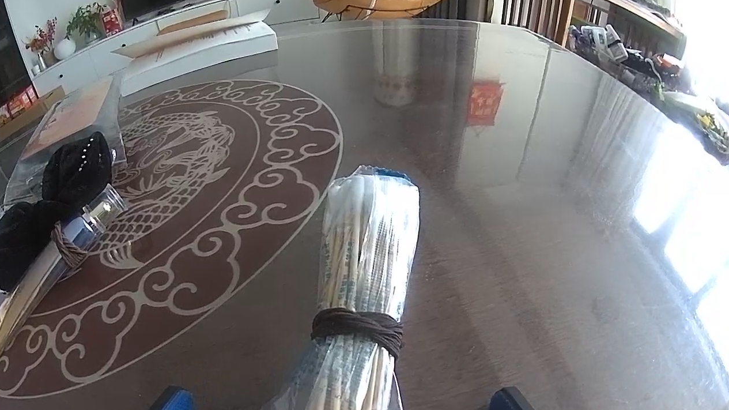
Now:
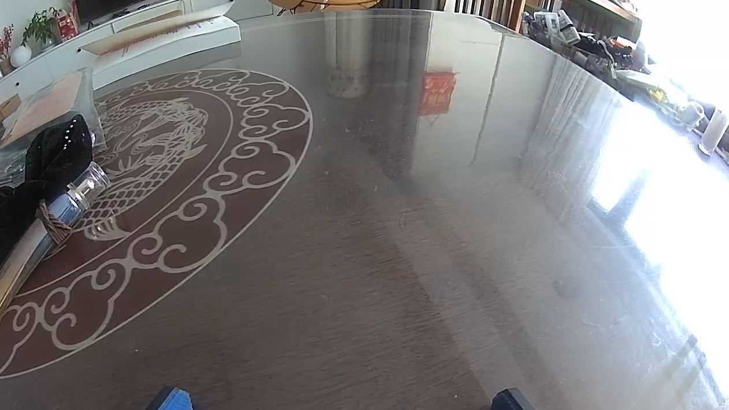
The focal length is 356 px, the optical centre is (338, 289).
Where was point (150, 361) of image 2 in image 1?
hidden
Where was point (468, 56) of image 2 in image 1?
[514, 68]
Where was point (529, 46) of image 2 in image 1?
[575, 62]
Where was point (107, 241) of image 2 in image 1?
[120, 270]
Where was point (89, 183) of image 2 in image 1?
[105, 206]
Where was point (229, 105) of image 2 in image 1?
[257, 122]
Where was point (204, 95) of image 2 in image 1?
[234, 109]
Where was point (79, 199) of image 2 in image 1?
[94, 223]
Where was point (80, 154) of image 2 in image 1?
[96, 176]
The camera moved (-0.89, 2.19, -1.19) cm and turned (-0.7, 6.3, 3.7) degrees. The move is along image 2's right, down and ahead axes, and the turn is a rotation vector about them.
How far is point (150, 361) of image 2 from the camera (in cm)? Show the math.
Match in image 1: hidden, so can't triangulate
Depth ≈ 12.5 cm
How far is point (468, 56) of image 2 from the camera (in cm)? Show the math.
Match in image 1: (514, 68)
Lens distortion: too large to triangulate
Depth ≈ 33.4 cm
